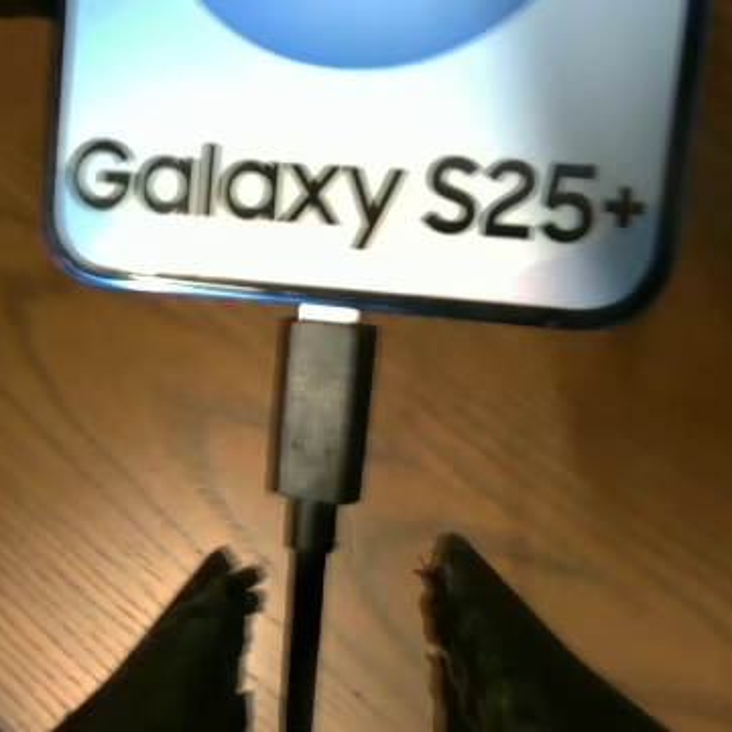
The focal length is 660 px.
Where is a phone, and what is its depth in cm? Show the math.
Position in the image: (407, 155)
Opposite edges: (47, 163), (684, 163)
Size in pixels = 684 - 47 = 637 px
Real size ≈ 7.2 cm
Distance = focal length × real size / size in pixels = 660 × 7.2 / 637 = 7.5 cm
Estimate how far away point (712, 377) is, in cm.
26.8
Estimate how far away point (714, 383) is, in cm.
26.7
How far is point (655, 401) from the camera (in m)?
0.269
